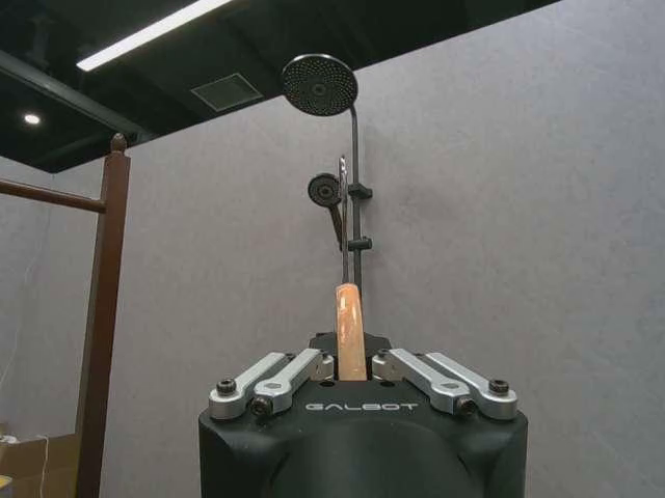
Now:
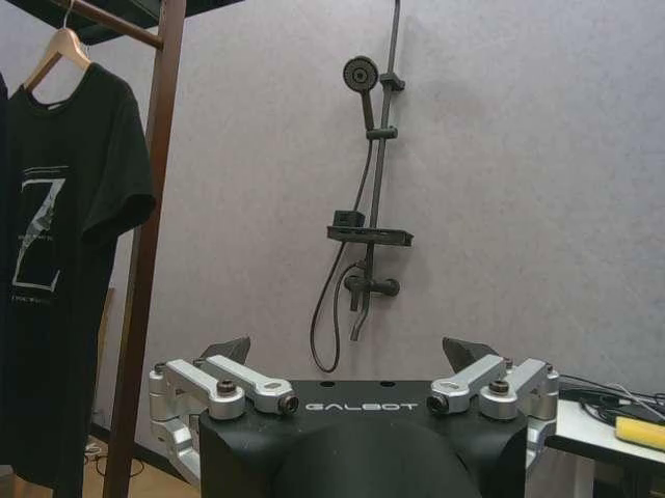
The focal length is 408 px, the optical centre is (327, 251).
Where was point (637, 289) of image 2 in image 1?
[662, 397]
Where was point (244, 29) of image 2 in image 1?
[206, 148]
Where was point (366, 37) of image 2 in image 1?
[327, 149]
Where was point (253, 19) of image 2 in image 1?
[214, 138]
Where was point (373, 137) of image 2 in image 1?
[347, 249]
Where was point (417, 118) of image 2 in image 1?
[389, 225]
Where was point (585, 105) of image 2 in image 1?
[558, 200]
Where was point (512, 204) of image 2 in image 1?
[504, 309]
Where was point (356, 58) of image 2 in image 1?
[320, 176]
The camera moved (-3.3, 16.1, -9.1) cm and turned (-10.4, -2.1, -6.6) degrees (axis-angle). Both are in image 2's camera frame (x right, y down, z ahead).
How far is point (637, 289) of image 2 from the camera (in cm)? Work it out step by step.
Same point in image 1: (662, 397)
Lens distortion: small
Corrected for the turn = (662, 397) rotated by (10.4, 2.1, 6.6) degrees = (654, 358)
Parallax in y = 358 - 289 = 69 px
Pixels from centre = 358 - 251 = 107 px
Depth = (focal length * move down - pixels from centre * move ahead) / parallax = (408 * 16.1 - 107 * (-9.1)) / 69 = (6568.8 - (-973.7)) / 69 = 7542.5 / 69 = 109.3 cm
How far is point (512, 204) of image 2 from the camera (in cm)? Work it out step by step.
Same point in image 1: (504, 309)
Lens distortion: small
Corrected for the turn = (504, 309) rotated by (10.4, 2.1, 6.6) degrees = (516, 256)
Parallax in y = 256 - 204 = 52 px
Pixels from centre = 256 - 251 = 5 px
Depth = (focal length * move down - pixels from centre * move ahead) / parallax = (408 * 16.1 - 5 * (-9.1)) / 52 = (6568.8 - (-45.5)) / 52 = 6614.3 / 52 = 127.2 cm
